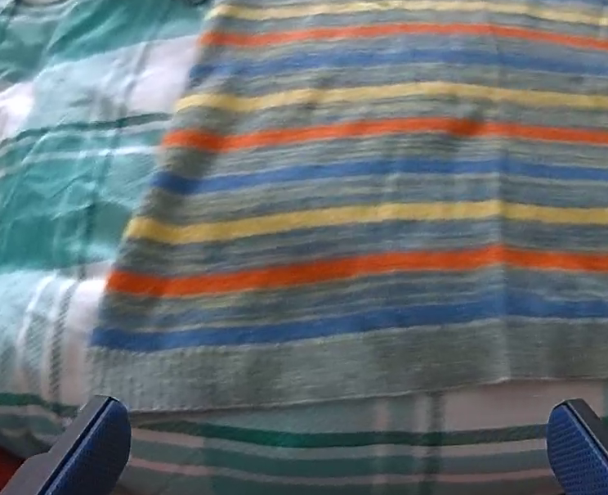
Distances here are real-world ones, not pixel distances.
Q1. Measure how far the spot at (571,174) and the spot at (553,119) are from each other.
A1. I'd say 0.035 m.

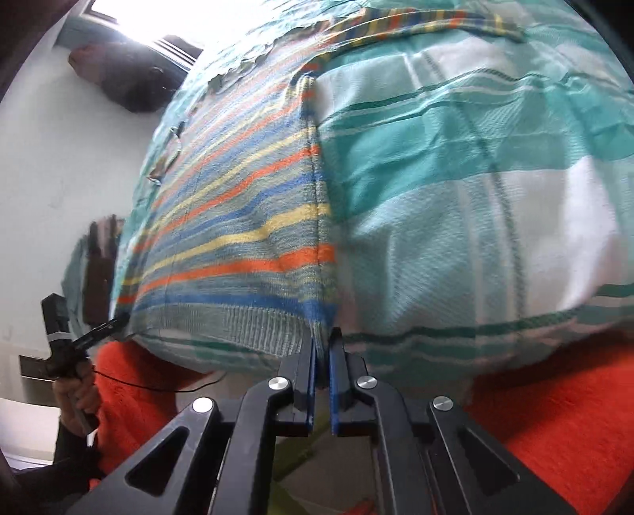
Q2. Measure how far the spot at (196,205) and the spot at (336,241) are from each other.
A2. I'd say 0.192 m.

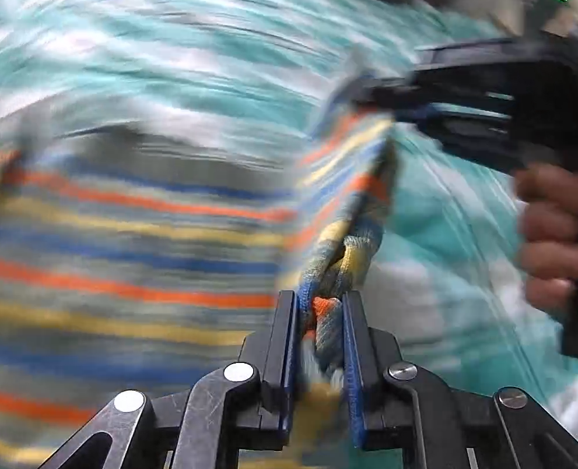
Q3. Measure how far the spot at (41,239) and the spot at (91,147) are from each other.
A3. I'd say 0.104 m.

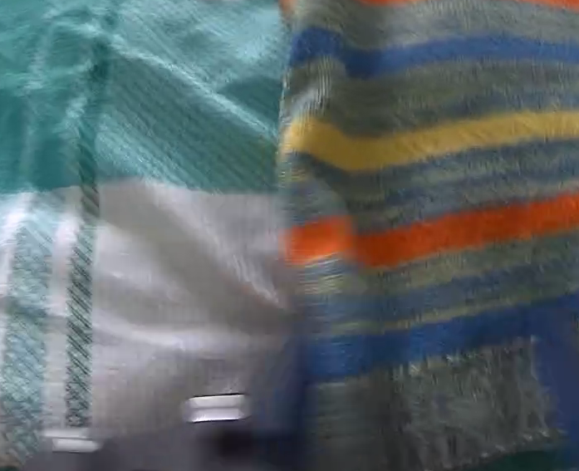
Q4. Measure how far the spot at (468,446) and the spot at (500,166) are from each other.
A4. I'd say 0.070 m.

